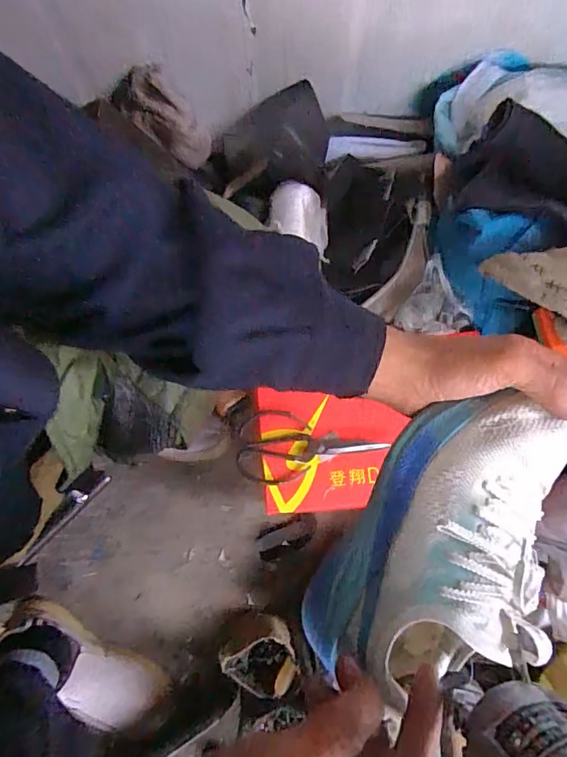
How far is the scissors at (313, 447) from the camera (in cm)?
64.2
